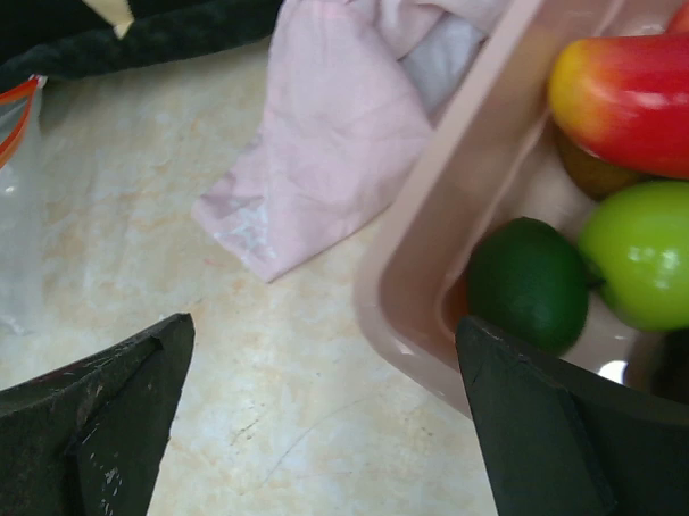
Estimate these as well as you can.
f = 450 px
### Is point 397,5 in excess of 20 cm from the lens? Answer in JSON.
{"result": true}

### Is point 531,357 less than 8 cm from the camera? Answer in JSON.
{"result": false}

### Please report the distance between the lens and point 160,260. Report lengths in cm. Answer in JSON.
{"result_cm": 41.6}

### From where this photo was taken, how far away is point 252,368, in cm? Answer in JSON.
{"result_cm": 36.1}

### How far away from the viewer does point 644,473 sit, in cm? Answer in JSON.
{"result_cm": 6.2}

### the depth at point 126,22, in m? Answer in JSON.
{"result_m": 0.383}

